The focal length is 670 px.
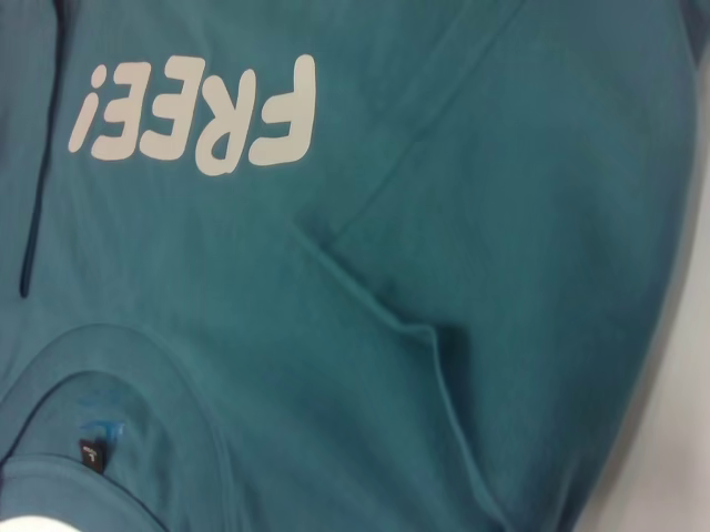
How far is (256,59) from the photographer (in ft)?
1.042

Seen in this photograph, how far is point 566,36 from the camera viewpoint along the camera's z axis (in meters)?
0.232

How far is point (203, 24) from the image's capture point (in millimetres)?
344

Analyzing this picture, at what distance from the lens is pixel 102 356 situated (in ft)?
1.138

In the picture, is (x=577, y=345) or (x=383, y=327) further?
(x=383, y=327)

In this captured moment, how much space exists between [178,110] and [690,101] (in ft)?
0.781

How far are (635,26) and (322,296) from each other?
0.149 meters

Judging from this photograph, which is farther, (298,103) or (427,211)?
(298,103)

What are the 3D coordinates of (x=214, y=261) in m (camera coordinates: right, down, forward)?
(-0.068, -0.004, 0.314)

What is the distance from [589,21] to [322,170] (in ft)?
0.384

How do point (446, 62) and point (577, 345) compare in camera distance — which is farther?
point (446, 62)

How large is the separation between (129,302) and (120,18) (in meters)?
0.166

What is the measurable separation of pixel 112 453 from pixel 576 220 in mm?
245

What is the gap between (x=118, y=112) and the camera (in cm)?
37.1

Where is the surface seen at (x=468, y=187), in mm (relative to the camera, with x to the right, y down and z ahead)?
(40, -31, 250)

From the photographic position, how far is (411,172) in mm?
264

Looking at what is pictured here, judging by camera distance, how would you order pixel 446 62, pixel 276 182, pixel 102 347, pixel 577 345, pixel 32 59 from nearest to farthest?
pixel 577 345
pixel 446 62
pixel 276 182
pixel 102 347
pixel 32 59

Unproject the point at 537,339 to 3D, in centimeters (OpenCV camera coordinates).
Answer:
(5.9, 2.3, 22.7)

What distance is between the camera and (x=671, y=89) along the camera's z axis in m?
0.213

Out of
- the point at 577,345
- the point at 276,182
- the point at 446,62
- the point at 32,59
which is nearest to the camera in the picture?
the point at 577,345

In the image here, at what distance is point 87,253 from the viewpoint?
366 millimetres

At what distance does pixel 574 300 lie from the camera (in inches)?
8.80

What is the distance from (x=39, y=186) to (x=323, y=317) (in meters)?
0.229
